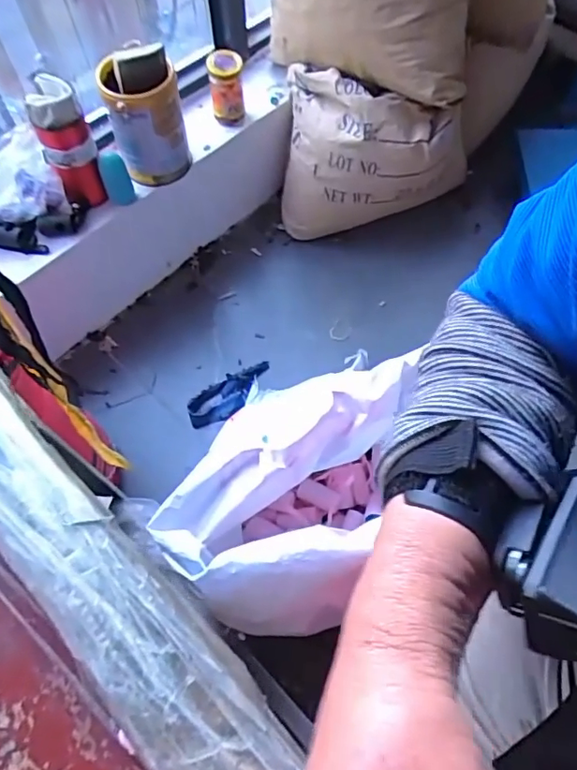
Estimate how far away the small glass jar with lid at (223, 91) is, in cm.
105.8
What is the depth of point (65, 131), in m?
0.874
